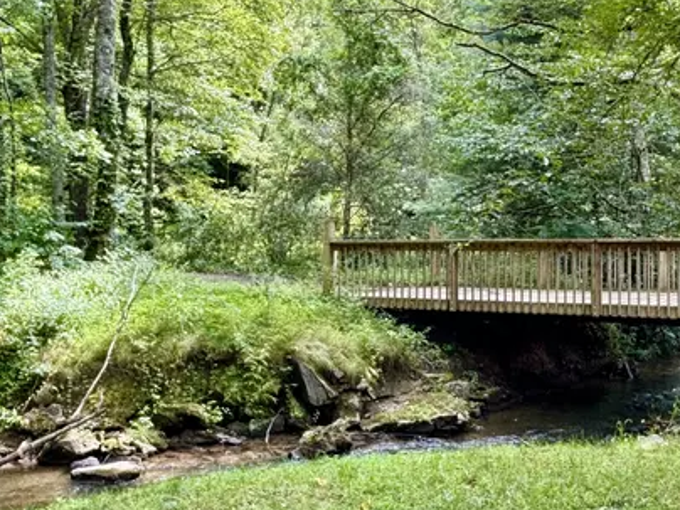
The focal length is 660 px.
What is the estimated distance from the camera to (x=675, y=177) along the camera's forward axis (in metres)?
4.64

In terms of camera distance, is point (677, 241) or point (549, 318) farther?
point (549, 318)

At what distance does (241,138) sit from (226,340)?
794 centimetres

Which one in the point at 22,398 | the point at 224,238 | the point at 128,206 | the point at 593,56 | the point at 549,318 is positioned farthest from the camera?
the point at 224,238

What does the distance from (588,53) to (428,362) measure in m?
5.79

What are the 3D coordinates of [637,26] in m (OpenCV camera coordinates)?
(1.68, -1.29, 3.56)

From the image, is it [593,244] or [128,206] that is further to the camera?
[128,206]

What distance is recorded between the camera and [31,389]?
308 inches

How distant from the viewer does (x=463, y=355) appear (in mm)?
10612

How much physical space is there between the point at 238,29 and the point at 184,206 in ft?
13.3

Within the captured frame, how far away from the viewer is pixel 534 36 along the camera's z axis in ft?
39.6

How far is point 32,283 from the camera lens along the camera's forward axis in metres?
9.06

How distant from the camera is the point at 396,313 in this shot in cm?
1082

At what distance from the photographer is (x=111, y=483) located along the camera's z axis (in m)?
6.23

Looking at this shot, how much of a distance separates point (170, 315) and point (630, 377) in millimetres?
7561

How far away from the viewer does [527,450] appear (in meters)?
5.28

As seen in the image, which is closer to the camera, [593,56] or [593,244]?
[593,56]

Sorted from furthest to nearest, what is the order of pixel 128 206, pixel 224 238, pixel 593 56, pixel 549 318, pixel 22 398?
pixel 224 238 → pixel 128 206 → pixel 549 318 → pixel 22 398 → pixel 593 56

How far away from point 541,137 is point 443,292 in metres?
2.87

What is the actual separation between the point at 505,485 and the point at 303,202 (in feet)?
36.3

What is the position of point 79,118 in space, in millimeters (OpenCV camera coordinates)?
(-4851, -2576, 13198)

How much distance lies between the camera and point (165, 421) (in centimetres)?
760

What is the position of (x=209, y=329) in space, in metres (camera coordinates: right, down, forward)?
(-1.58, 0.93, 8.41)
